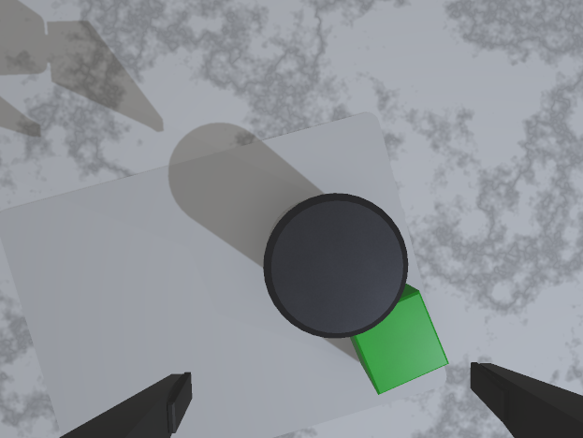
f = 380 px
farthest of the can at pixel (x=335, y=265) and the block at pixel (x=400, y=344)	The block.
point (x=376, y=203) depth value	298 millimetres.
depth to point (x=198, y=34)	291 millimetres.
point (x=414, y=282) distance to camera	301 millimetres.
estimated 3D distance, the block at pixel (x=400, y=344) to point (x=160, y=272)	184 millimetres.
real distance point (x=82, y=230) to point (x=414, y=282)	261 millimetres.
